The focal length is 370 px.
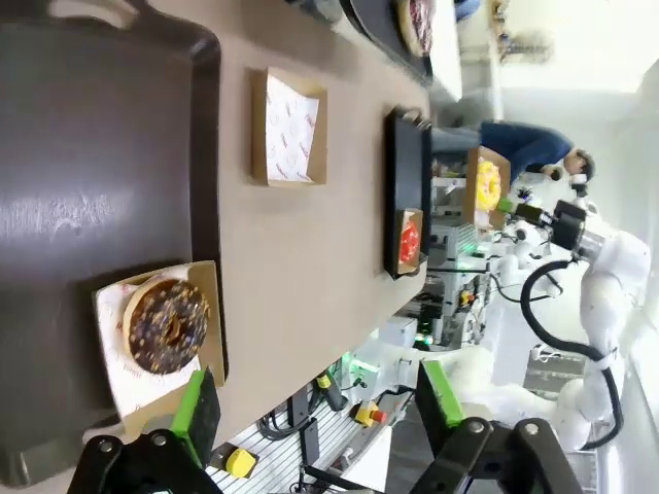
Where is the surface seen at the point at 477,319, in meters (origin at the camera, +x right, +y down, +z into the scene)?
(1.120, 0.512, 2.632)

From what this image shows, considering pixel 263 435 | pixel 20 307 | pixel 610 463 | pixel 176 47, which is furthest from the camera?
pixel 610 463

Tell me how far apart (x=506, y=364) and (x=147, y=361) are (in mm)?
2952

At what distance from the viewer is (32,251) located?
0.728 feet

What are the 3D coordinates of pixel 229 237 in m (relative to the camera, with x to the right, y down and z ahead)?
(-0.114, -0.017, 0.416)

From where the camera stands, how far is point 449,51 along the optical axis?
128.0 centimetres

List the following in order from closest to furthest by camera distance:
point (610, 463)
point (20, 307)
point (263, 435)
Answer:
point (20, 307)
point (263, 435)
point (610, 463)

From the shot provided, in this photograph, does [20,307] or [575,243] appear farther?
[575,243]

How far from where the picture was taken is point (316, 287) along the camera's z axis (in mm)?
588

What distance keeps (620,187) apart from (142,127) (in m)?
4.424

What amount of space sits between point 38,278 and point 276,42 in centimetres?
39.7

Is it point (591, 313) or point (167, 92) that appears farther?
point (591, 313)

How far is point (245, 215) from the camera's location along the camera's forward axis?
43.6 cm

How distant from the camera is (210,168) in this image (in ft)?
1.146

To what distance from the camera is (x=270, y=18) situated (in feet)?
1.376

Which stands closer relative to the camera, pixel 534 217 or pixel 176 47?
pixel 176 47

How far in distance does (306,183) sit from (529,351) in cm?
272.4

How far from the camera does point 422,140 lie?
0.961m

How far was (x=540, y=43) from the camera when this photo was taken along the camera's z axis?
119.37 inches

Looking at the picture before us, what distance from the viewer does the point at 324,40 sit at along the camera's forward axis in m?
0.534

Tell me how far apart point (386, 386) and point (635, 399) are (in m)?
3.310

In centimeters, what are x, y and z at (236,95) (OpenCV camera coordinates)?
(-10.7, -18.1, 39.6)

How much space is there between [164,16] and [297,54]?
24.3cm
